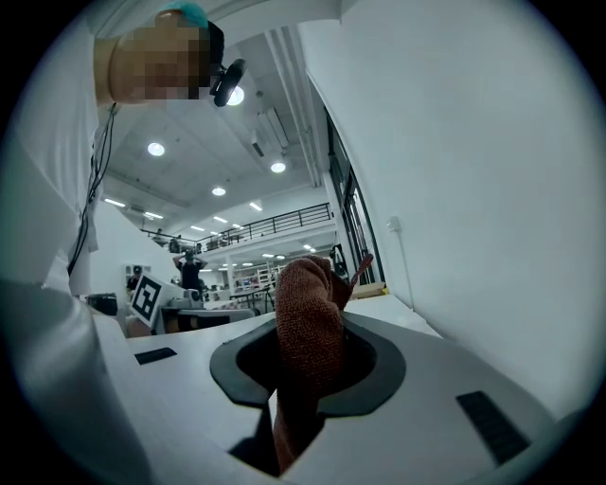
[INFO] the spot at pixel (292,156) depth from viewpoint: 4.61 meters.
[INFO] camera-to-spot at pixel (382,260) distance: 1.14 meters.
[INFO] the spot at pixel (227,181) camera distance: 4.77 meters.
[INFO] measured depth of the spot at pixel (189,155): 3.35 meters.
